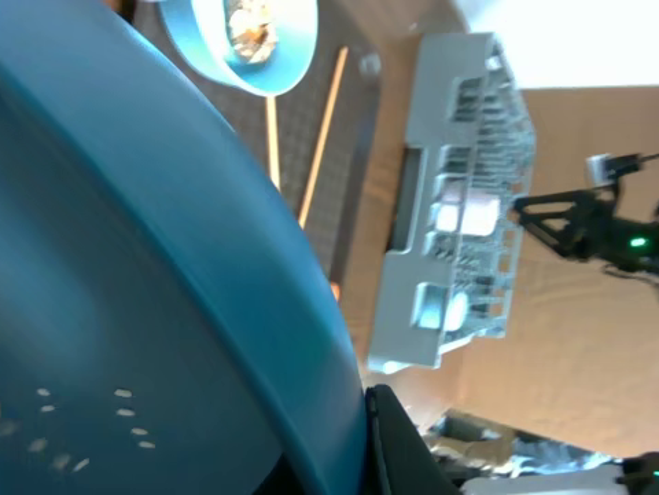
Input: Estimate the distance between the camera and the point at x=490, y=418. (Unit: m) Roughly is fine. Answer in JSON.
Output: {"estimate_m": 1.09}
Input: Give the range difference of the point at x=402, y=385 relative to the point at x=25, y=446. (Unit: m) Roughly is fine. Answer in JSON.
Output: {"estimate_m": 0.62}
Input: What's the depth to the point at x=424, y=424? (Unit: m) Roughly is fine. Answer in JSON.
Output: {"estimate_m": 0.92}
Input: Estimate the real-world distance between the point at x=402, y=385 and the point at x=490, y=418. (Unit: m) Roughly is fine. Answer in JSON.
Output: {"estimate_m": 0.46}
